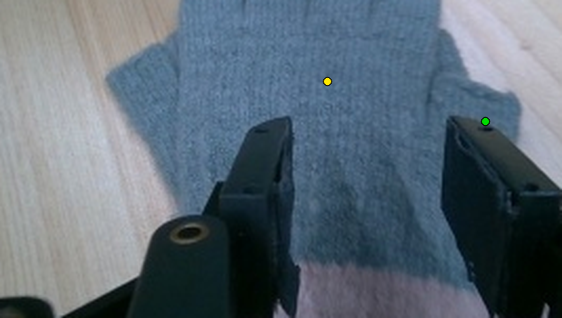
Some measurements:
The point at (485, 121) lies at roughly 14 centimetres from the camera.
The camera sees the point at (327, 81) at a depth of 15 centimetres.
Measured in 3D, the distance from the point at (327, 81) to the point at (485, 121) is 5 centimetres.
